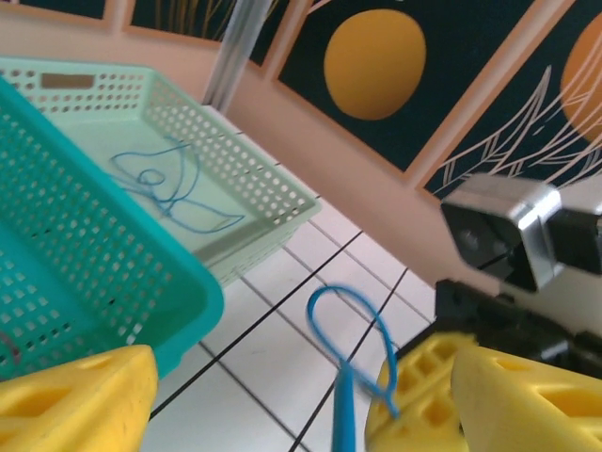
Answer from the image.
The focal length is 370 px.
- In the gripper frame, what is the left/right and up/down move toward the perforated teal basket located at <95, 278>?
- Move the gripper 166 millimetres to the left and 96 millimetres down.
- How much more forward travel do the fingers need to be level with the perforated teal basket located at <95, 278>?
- Roughly 179 millimetres ahead of the tips.
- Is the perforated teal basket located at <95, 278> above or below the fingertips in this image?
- The perforated teal basket located at <95, 278> appears above the fingertips in the image.
